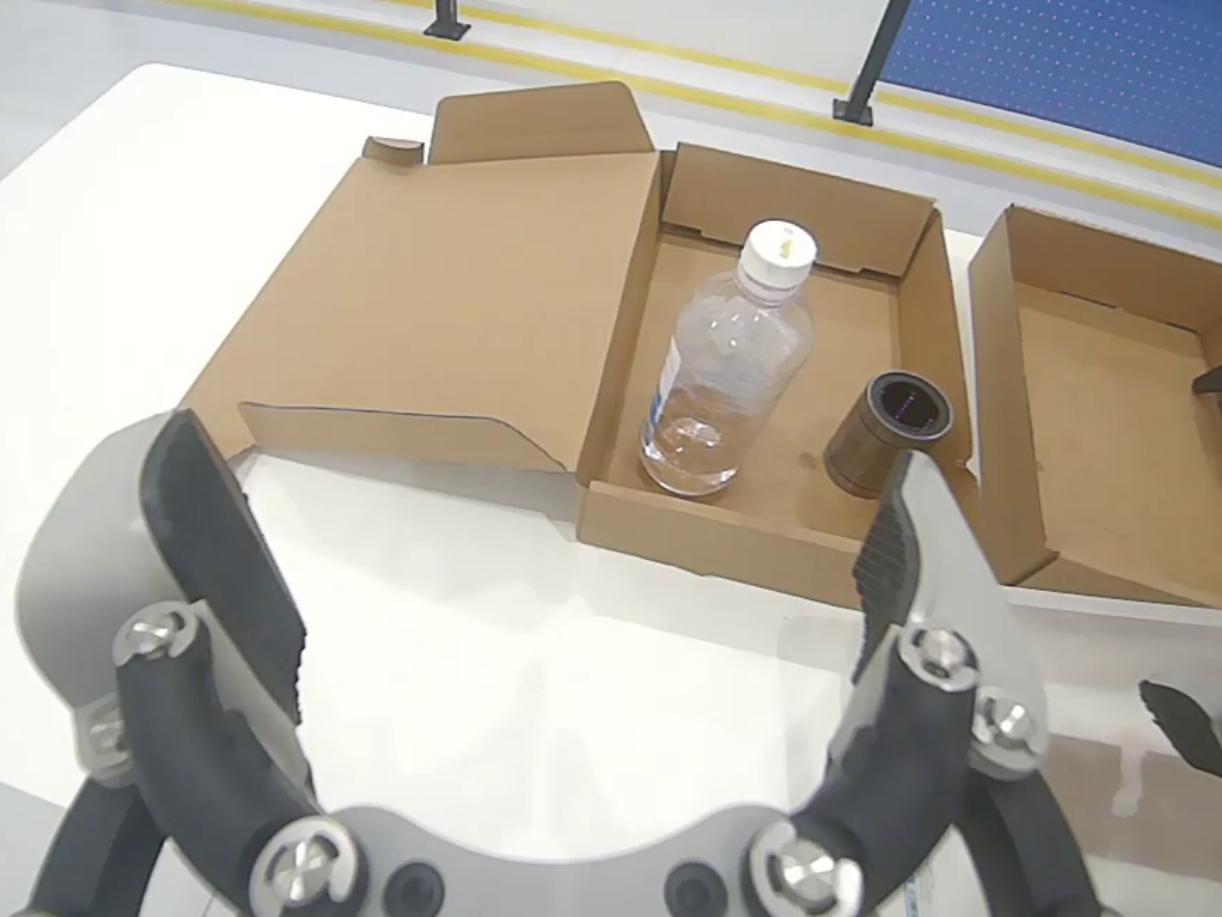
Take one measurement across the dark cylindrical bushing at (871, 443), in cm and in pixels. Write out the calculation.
True size ≈ 8.2 cm
Edges: (834, 481), (932, 384)
Size in the image = sqrt((932 - 834)^2 + (481 - 384)^2) = 138 px
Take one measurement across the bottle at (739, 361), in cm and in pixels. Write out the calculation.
True size ≈ 6.1 cm
Edges: (677, 324), (784, 389)
Size in the image = sqrt((784 - 677)^2 + (389 - 324)^2) = 125 px
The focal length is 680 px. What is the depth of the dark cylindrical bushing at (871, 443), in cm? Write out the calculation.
Depth = focal length * true size / size in the image = 680 * 8.2 / 138 = 40.4 cm
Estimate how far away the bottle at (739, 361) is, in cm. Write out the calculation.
Depth = focal length * true size / size in the image = 680 * 6.1 / 125 = 33.2 cm
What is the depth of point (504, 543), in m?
0.399
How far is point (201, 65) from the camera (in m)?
2.175
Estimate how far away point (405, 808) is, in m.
0.317
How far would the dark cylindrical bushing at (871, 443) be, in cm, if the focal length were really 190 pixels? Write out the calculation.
Depth = focal length * true size / size in the image = 190 * 8.2 / 138 = 11.3 cm
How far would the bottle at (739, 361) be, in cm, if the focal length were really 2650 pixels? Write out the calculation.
Depth = focal length * true size / size in the image = 2650 * 6.1 / 125 = 129.3 cm
